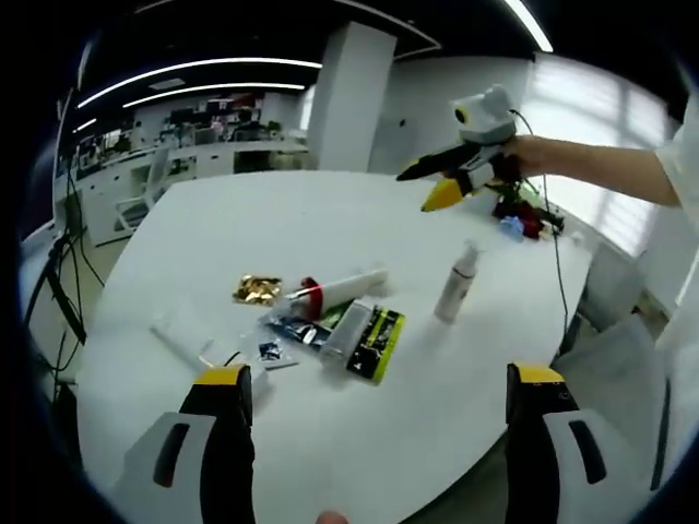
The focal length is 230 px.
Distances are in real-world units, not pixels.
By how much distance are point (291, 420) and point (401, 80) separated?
3.979 m

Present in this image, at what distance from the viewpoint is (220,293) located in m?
0.280

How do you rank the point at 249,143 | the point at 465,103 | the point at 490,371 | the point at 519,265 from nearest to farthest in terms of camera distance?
the point at 465,103 < the point at 490,371 < the point at 519,265 < the point at 249,143

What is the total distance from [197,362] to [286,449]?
5.30 inches

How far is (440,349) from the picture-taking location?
279mm

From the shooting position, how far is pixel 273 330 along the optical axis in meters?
0.248

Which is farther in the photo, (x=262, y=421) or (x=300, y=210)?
(x=300, y=210)

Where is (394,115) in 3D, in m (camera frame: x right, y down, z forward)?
(0.351, -2.350, 2.955)

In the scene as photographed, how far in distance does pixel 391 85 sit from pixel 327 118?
61.76 inches

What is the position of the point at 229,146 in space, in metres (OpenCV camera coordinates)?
(-1.579, -1.365, 1.953)

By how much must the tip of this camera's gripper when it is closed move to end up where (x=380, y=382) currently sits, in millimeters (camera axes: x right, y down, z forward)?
(12, 69, 101)

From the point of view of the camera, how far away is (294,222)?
513 mm

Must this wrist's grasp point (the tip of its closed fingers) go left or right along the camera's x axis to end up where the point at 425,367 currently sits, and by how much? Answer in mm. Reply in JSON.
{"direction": "right", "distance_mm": 66}

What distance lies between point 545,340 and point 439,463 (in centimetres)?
30.7

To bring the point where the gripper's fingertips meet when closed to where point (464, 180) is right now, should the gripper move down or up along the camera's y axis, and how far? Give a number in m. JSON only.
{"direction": "up", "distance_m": 0.151}

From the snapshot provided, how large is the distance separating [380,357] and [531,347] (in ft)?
0.853

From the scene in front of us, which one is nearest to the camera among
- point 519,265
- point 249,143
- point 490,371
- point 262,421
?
point 262,421

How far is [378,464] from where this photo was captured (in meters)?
0.148

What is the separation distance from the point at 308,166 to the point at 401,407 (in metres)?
3.072

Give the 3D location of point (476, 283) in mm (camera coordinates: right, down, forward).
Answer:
(213, 28, 437)

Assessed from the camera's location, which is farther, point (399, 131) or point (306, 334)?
point (399, 131)

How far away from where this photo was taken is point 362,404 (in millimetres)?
200

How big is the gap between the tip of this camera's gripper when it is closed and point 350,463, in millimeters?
118

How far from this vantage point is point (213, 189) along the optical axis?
64.7cm

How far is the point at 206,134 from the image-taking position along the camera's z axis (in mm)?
2487

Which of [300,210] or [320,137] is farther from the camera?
[320,137]

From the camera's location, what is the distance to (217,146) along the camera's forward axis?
6.387 feet
